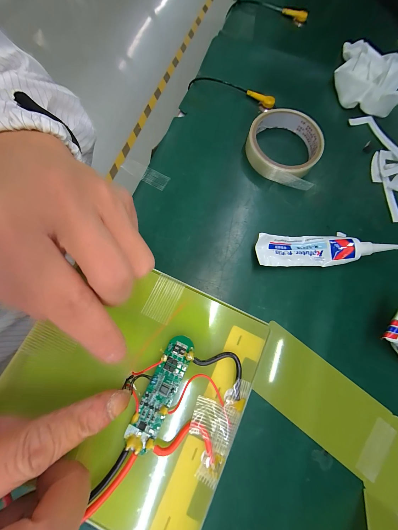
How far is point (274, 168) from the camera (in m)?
0.243
